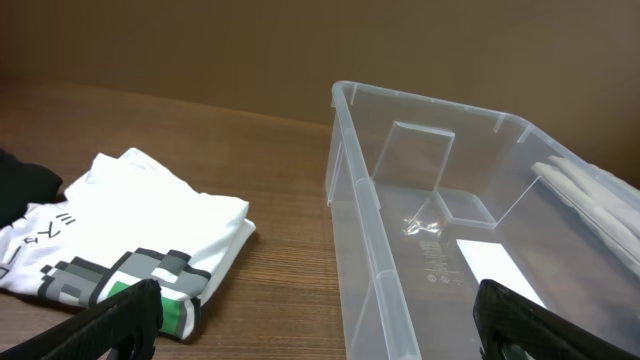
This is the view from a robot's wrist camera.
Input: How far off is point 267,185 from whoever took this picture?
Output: About 422 mm from the camera.
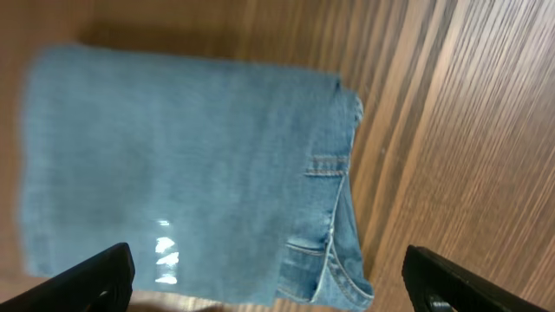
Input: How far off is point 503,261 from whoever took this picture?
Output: About 214 mm from the camera.
